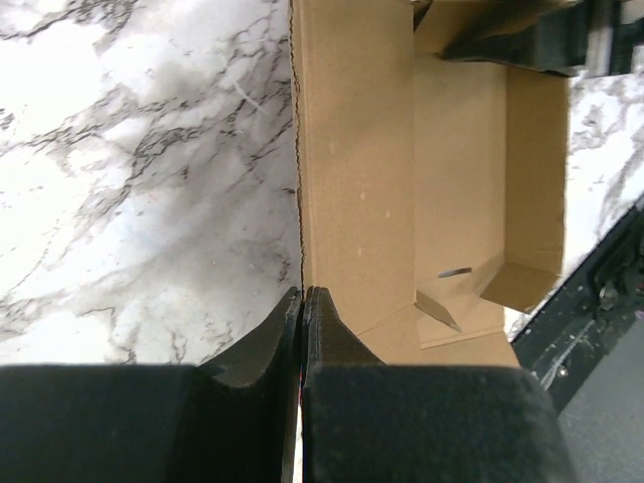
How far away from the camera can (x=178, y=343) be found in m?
0.231

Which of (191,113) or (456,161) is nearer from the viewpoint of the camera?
(191,113)

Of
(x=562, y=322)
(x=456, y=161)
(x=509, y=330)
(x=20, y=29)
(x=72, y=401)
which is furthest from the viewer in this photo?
(x=562, y=322)

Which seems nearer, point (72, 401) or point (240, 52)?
point (72, 401)

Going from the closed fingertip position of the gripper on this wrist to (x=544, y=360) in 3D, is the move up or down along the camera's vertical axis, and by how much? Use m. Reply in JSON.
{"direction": "down", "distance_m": 0.098}

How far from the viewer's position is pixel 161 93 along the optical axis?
0.207 meters

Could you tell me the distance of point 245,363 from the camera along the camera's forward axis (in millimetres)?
77

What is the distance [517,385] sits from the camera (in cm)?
3.2

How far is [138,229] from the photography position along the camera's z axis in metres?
0.212

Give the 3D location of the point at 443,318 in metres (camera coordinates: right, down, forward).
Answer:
(0.092, 0.056, 0.307)

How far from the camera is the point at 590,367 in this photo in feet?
1.435

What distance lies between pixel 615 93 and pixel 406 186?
1.070ft

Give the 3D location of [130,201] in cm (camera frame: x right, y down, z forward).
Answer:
(-10.4, -2.4, 20.8)

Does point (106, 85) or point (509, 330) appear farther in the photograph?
point (509, 330)

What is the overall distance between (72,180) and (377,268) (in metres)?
0.160

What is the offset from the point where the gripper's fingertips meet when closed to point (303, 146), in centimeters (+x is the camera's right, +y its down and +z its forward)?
(-0.2, -6.0, 1.5)

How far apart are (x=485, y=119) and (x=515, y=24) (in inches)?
2.74

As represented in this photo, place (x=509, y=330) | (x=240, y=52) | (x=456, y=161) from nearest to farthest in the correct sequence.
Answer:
(x=240, y=52)
(x=456, y=161)
(x=509, y=330)

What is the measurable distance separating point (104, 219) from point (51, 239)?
0.025 meters

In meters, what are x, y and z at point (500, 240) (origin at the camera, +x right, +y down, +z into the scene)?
(0.135, -0.004, 0.303)

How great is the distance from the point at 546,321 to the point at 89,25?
1.423 feet

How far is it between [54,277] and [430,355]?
0.845 feet

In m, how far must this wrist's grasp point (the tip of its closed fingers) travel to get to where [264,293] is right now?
0.107

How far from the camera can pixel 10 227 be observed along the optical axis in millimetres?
186

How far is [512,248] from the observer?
29.9 cm

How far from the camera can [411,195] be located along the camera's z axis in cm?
21.6

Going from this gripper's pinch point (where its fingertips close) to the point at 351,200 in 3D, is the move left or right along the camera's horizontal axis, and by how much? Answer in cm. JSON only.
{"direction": "right", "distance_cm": 1.9}
